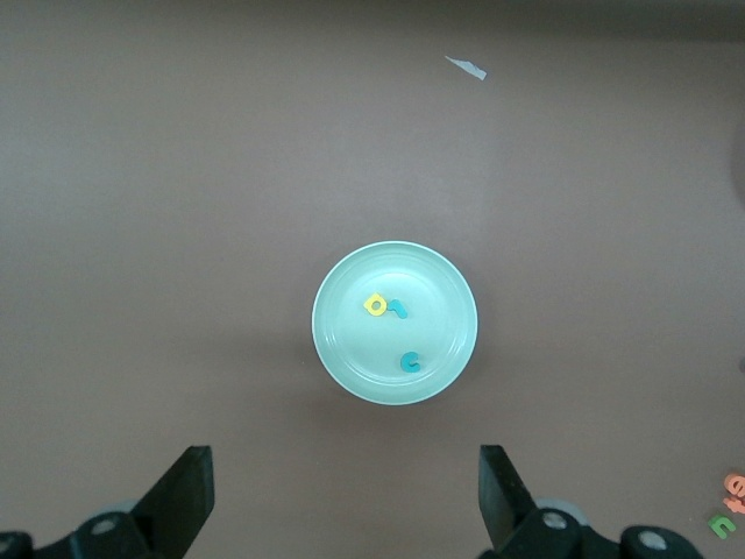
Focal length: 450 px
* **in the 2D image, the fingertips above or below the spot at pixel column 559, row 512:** above
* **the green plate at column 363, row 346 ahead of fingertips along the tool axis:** 39cm
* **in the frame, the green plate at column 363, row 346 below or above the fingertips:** above
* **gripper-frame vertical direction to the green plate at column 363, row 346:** down
